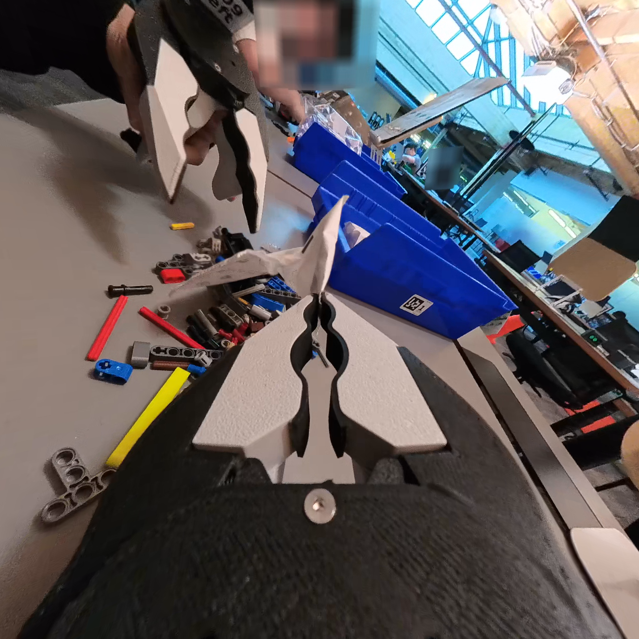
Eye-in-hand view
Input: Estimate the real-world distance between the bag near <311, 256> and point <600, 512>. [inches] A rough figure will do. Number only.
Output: 19
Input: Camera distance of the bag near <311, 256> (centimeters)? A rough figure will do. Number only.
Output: 16
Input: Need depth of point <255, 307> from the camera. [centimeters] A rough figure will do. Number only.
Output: 21
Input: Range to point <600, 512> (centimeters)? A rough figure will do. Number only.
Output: 34
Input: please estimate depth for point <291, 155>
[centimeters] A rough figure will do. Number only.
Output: 71
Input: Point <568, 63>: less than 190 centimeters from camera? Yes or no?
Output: no
